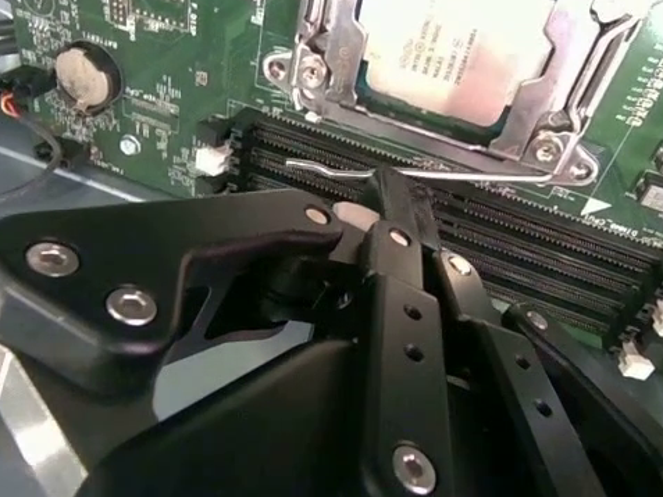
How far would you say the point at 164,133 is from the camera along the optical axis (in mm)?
198

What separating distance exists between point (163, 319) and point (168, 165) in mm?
145

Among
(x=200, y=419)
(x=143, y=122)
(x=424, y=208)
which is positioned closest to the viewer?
(x=200, y=419)

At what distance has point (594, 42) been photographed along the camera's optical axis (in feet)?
0.428

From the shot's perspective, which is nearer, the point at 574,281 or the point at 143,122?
the point at 574,281

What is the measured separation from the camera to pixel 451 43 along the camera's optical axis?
0.139m

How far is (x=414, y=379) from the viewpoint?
0.254 feet

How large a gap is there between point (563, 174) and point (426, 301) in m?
0.084

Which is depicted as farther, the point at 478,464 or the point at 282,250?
the point at 282,250

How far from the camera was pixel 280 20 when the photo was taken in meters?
0.159

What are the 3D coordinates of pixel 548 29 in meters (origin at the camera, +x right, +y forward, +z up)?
(0.053, 0.130, 0.054)

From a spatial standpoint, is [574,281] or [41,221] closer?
[41,221]

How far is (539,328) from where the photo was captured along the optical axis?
4.53 inches

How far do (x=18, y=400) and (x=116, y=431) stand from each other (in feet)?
0.045

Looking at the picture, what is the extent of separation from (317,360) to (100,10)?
0.150 meters

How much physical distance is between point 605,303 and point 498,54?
0.298ft

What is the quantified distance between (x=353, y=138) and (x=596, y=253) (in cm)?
8.4

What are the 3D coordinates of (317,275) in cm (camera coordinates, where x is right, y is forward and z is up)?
(-0.3, 11.0, -0.5)

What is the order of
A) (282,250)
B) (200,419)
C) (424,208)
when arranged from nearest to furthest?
1. (200,419)
2. (282,250)
3. (424,208)

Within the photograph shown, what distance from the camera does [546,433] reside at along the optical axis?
0.078m

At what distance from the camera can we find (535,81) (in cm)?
13.9

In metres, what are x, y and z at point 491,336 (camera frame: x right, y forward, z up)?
(0.028, 0.097, -0.016)

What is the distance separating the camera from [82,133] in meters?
0.211
